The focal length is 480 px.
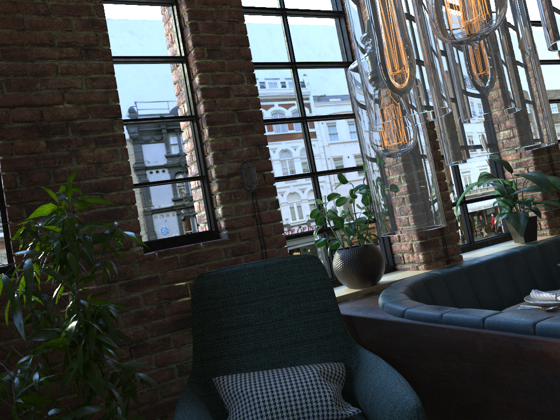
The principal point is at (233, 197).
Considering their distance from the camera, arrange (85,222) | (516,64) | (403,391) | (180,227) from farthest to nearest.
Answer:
1. (180,227)
2. (85,222)
3. (403,391)
4. (516,64)

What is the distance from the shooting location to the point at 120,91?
2320 millimetres

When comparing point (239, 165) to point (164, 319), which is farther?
point (239, 165)

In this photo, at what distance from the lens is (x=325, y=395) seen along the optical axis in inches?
69.2

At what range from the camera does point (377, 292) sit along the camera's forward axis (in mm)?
2578

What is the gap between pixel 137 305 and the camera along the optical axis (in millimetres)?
2071

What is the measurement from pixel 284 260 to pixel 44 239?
38.9 inches

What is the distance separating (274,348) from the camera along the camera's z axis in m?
1.97

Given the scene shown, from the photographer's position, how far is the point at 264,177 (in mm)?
2432

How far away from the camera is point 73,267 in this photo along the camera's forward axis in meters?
1.41

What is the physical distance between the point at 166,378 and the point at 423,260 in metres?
1.64

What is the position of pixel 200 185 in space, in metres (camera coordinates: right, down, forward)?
(-0.17, -0.06, 2.43)

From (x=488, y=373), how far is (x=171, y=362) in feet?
4.03

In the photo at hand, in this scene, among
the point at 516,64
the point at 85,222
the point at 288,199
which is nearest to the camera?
the point at 516,64

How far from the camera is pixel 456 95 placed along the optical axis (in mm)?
361

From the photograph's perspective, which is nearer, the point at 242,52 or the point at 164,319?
the point at 164,319

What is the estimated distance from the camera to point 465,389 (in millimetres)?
1631

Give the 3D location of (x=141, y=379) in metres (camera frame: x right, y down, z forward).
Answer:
(-0.33, 0.65, 1.73)

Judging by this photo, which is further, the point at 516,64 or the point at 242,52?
the point at 242,52

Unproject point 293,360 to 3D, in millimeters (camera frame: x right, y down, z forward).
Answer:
(245, 661, 1961)

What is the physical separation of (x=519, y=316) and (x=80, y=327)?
1.37 meters

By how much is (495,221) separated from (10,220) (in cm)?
292

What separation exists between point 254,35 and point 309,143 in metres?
0.72
